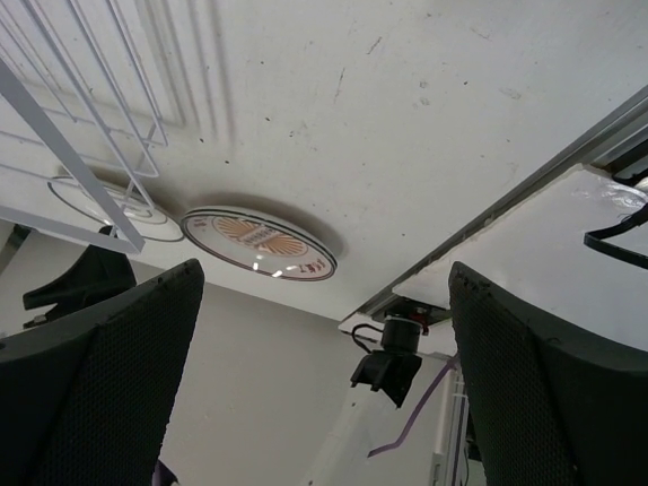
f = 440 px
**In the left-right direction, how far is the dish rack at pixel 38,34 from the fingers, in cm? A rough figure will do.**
Left: 22 cm.

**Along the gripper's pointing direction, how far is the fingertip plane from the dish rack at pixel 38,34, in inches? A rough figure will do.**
9 in.

